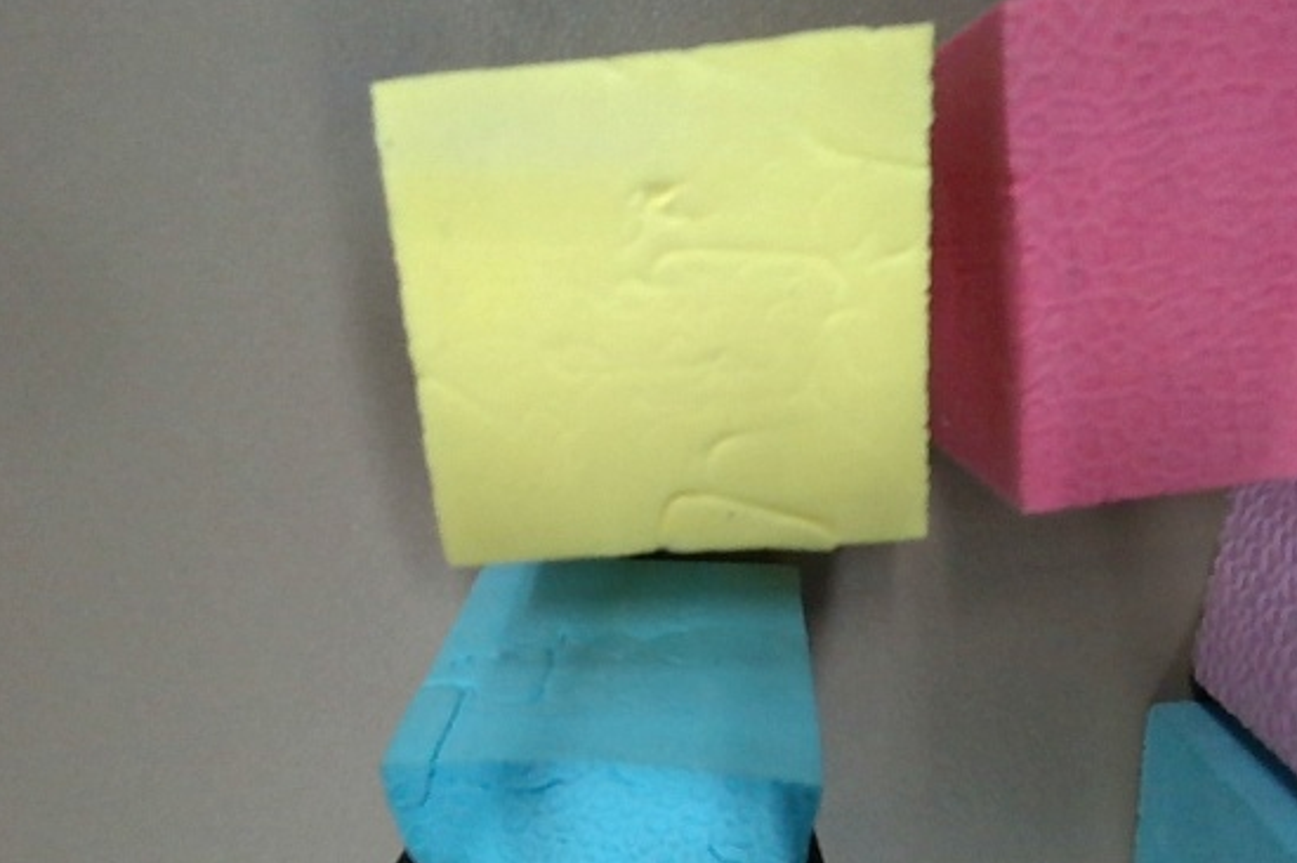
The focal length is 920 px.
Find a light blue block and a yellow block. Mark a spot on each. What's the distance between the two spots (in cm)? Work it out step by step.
Light blue block: pixel (604, 765), depth ≈ 11.9 cm
Yellow block: pixel (661, 251), depth ≈ 10.7 cm
Difference in the image plane ≈ 6.4 cm
Depth difference = 11.9 - 10.7 = 1.2 cm
Straight-line distance = √(difference in the image plane² + depth difference²) = √(6.4² + 1.2²) = 6.5 cm
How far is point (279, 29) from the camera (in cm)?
15.3
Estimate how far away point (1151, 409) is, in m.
0.111
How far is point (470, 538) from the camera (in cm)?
11.8
